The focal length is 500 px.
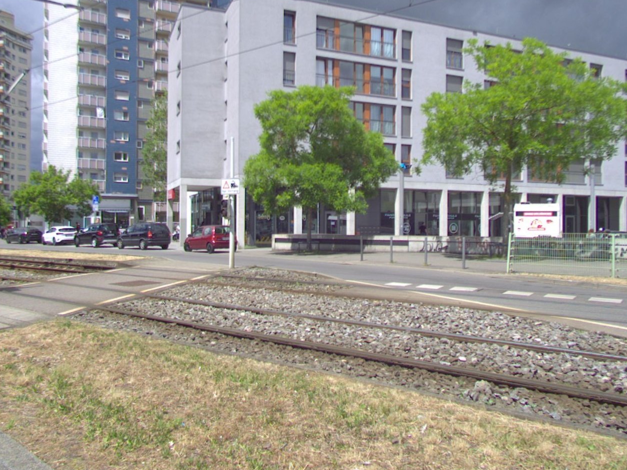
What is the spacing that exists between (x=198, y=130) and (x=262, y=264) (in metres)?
20.9

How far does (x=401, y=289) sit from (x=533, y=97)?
864 cm

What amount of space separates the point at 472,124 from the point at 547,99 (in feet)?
7.72

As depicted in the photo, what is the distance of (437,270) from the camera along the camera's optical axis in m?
14.5

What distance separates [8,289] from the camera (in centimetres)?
997

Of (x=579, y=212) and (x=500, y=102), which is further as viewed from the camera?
(x=579, y=212)

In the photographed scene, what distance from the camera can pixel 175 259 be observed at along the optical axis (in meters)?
19.0

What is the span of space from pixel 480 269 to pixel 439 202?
110 ft

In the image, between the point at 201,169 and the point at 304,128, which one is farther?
the point at 201,169

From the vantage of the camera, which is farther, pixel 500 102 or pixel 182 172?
pixel 182 172

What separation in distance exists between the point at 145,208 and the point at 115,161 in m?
7.49

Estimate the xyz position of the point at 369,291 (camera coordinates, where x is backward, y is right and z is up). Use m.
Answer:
(-10.03, 1.10, -1.09)

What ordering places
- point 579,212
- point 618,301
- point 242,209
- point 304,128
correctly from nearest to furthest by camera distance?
point 618,301 → point 304,128 → point 242,209 → point 579,212

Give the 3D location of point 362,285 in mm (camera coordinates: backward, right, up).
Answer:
(-10814, 1036, -1049)

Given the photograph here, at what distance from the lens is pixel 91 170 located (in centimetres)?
6675

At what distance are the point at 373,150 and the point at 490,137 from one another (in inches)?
286

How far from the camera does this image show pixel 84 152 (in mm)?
66364

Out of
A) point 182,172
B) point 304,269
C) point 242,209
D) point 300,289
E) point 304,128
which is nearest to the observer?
point 300,289

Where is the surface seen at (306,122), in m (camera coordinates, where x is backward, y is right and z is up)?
(-21.59, -0.31, 4.79)

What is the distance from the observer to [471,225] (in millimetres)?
42958

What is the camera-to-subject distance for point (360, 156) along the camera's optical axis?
23.3m

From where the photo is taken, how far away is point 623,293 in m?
9.84

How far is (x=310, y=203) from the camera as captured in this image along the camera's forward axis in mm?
21417
